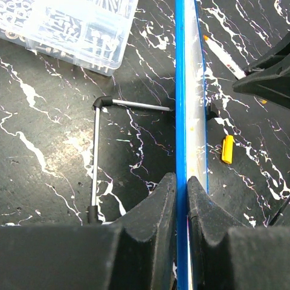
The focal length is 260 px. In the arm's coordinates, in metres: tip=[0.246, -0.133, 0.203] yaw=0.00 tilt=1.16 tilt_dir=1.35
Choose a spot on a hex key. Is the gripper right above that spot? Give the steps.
Hex key: pixel (96, 157)
Where the gripper would land: (113, 194)
Error right in the image ≈ -0.023 m
Error up in the image ≈ 0.043 m
Image right, in the arm's axes = (cos(yaw), sin(yaw)) = (cos(0.00), sin(0.00)) = (1.000, 0.000)
Image up, in the arm's axes = (-sin(yaw), cos(yaw)) = (0.000, 1.000)
Move = error right * image right + error up * image up = -0.023 * (1.000, 0.000) + 0.043 * (0.000, 1.000) = (-0.023, 0.043) m
Goal = tip + move = (0.246, -0.133) + (-0.023, 0.043) = (0.223, -0.090) m
Length of the move = sqrt((-0.023)^2 + 0.043^2) = 0.049 m
Lined up (within 0.02 m)? 0.049 >= 0.02, so no
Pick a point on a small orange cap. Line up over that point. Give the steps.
Small orange cap: pixel (227, 149)
Where the gripper would land: (113, 194)
Error right in the image ≈ 0.161 m
Error up in the image ≈ 0.069 m
Image right, in the arm's axes = (cos(yaw), sin(yaw)) = (cos(0.00), sin(0.00)) = (1.000, 0.000)
Image up, in the arm's axes = (-sin(yaw), cos(yaw)) = (0.000, 1.000)
Move = error right * image right + error up * image up = 0.161 * (1.000, 0.000) + 0.069 * (0.000, 1.000) = (0.161, 0.069) m
Goal = tip + move = (0.246, -0.133) + (0.161, 0.069) = (0.407, -0.064) m
Length of the move = sqrt(0.161^2 + 0.069^2) = 0.175 m
Lined up before the move (within 0.02 m)? 0.175 >= 0.02, so no
